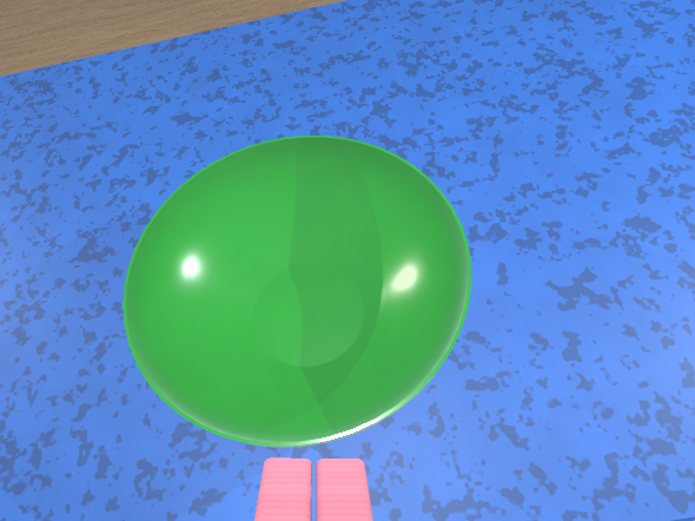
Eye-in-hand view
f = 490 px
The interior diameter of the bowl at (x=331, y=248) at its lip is 22.6 centimeters.
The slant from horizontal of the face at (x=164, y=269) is 59 deg.
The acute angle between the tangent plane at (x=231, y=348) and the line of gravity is 57 deg.
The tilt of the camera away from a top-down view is 31 deg.
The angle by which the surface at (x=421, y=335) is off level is 44 deg.
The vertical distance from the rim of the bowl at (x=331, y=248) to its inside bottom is 7.5 centimeters.
